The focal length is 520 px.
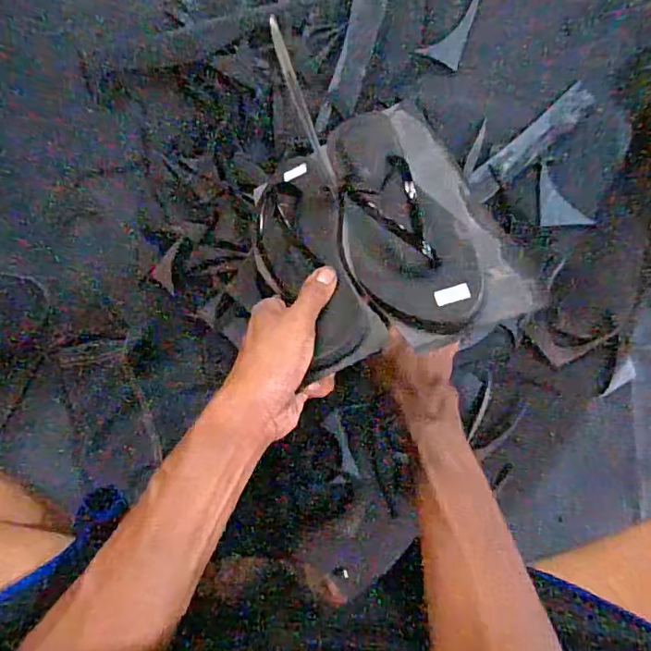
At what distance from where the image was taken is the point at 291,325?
373mm

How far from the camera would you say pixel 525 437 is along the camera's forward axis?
564 mm

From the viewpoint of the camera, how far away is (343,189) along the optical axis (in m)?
0.477

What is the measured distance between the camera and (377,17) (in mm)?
519

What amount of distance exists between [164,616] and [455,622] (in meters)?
0.189

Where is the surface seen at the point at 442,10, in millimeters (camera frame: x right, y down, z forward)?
(117, -316, 521)

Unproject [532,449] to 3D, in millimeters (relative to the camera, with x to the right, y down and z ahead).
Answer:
(224, 135, 562)

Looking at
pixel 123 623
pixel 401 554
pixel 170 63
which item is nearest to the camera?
pixel 123 623

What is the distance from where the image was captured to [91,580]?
0.303 meters

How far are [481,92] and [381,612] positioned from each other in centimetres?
49.0

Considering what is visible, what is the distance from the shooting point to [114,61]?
49.2 cm

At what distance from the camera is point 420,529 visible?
38.6cm

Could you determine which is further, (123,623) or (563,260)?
(563,260)

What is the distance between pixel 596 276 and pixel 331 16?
15.06 inches

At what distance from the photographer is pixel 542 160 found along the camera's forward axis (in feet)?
1.766

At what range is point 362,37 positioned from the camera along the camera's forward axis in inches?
20.40

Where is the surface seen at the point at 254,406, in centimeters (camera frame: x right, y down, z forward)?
(-4.7, 5.4, 34.5)

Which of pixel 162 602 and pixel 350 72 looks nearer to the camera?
pixel 162 602

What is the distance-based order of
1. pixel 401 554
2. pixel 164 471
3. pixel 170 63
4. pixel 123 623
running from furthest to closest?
pixel 170 63 → pixel 401 554 → pixel 164 471 → pixel 123 623

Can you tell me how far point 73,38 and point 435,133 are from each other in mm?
358

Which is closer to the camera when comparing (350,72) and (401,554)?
(401,554)

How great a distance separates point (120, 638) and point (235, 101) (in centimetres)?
46.5

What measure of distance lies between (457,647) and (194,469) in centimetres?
20.7
